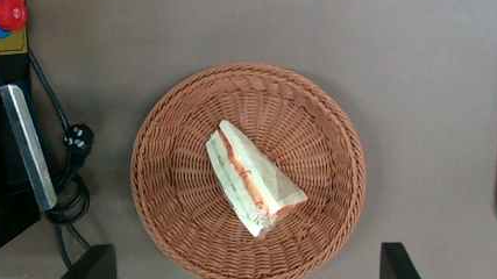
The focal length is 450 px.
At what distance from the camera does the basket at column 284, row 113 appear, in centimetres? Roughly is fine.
59
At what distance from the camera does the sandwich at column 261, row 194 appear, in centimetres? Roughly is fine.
50
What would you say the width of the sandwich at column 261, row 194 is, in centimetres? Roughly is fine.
7
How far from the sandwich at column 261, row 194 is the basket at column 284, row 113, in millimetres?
126
